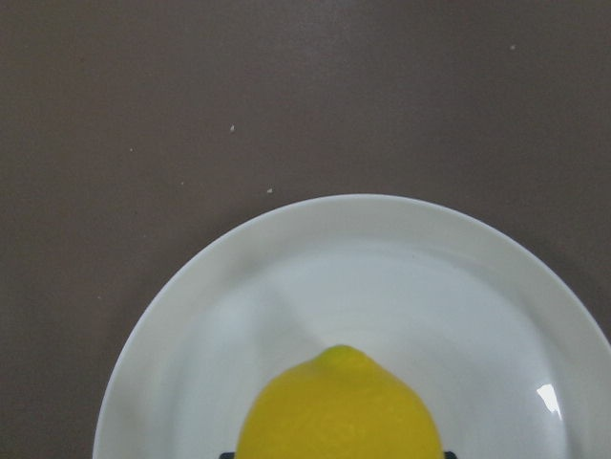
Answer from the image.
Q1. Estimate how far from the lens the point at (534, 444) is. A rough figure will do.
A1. 16 cm

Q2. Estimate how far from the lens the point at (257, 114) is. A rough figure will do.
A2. 19 cm

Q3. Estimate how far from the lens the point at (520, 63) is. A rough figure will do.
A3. 19 cm

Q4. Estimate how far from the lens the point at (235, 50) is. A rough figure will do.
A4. 20 cm

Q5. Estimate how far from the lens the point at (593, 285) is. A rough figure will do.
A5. 17 cm

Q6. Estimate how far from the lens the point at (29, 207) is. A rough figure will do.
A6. 19 cm

